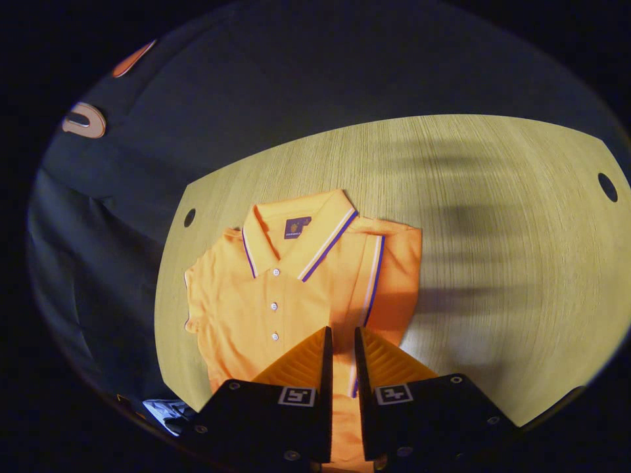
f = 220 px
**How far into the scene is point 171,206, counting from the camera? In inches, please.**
I'd estimate 26.4 in.

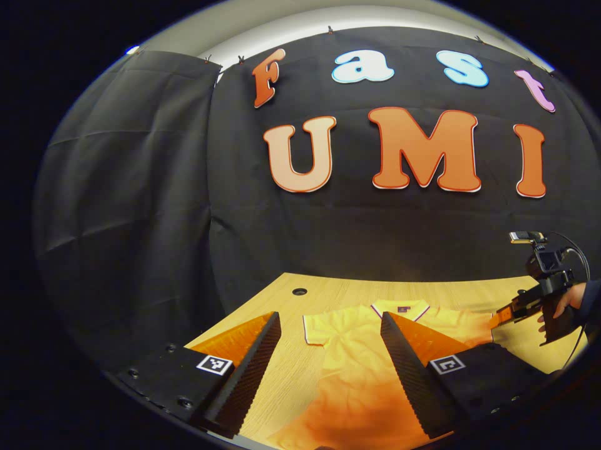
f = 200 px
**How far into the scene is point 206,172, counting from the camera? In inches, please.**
I'd estimate 34.1 in.

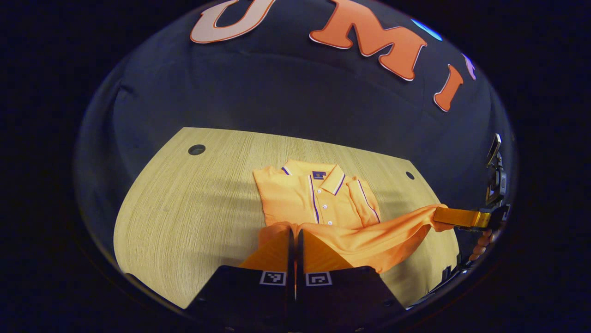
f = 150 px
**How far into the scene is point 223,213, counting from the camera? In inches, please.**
I'd estimate 10.0 in.

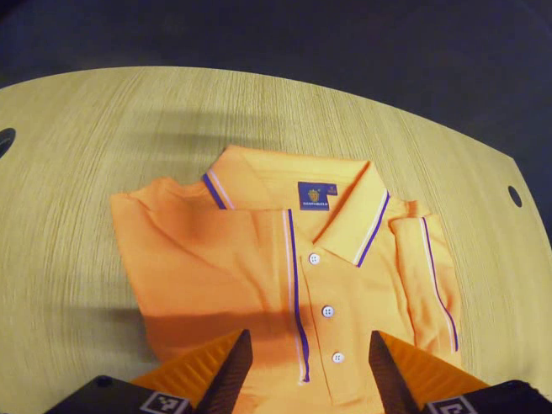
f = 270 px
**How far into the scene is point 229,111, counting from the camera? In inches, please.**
I'd estimate 11.1 in.

